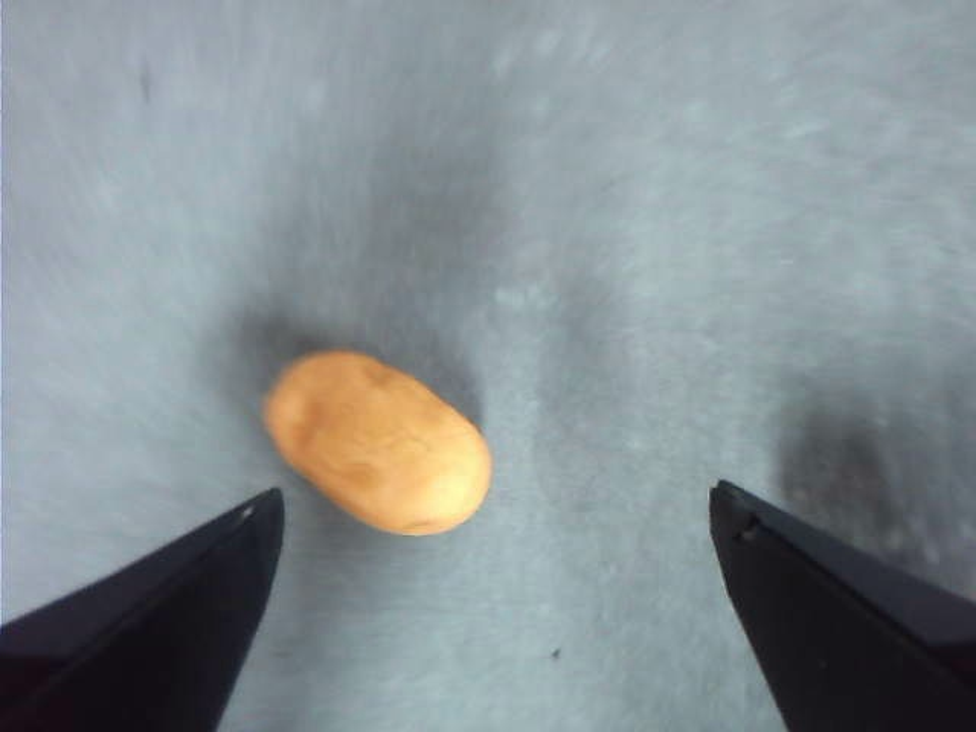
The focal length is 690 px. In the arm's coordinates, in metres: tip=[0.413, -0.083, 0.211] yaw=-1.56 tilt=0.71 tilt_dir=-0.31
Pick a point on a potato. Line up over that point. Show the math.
Potato: pixel (383, 443)
Going straight down, the gripper lands at: (391, 553)
Gap right in the picture ≈ -0.012 m
Gap up in the picture ≈ 0.038 m
Picture right, in the arm's axes = (cos(yaw), sin(yaw)) = (cos(-1.56), sin(-1.56)) = (0.011, -1.000)
Picture up, in the arm's axes = (-sin(yaw), cos(yaw)) = (1.000, 0.011)
Move = gap right × picture right + gap up × picture up = -0.012 × (0.011, -1.000) + 0.038 × (1.000, 0.011) = (0.038, 0.012) m
New position = tip + move = (0.413, -0.083) + (0.038, 0.012) = (0.451, -0.071) m
Length of the move = √(0.038² + 0.012²) = 0.040 m
Lined up before the move (within 0.02 m)? 0.040 ≥ 0.02, so no
